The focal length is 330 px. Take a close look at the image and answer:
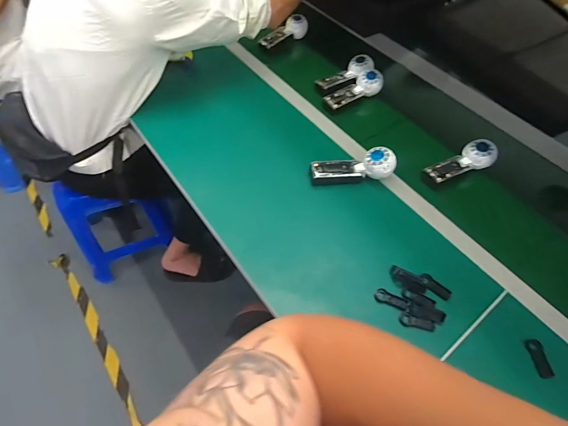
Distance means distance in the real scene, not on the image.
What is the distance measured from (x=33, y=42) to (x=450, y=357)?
3.198 feet

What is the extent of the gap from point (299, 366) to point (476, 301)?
40.3cm

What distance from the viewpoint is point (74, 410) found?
109.5 centimetres

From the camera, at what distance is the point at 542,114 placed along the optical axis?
991mm

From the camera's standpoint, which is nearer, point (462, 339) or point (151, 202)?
point (462, 339)

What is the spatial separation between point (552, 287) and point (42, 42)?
3.991 ft

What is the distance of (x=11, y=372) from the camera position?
3.406ft

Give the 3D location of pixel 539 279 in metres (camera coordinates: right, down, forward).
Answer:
(0.590, 0.155, 0.768)

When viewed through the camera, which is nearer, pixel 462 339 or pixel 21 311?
pixel 462 339

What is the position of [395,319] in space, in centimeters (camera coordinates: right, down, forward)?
(17.9, 17.1, 52.8)

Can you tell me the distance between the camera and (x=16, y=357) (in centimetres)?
106.6

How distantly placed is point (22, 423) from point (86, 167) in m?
0.87

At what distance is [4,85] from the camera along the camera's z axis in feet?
3.83

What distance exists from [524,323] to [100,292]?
4.379 ft

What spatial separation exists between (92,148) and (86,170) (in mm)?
64

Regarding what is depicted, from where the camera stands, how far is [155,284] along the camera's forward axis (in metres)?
1.29

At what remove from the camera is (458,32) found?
1.09 meters

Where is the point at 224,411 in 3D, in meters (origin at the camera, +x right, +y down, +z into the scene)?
(-0.040, 0.134, 0.221)

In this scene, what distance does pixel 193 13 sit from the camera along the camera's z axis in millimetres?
635

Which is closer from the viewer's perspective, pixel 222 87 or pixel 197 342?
pixel 222 87

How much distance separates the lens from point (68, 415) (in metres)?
1.08

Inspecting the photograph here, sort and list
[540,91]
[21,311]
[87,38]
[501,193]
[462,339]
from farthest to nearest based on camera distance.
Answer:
1. [21,311]
2. [540,91]
3. [501,193]
4. [87,38]
5. [462,339]

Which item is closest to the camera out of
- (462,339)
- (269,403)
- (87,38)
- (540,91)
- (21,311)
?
(269,403)
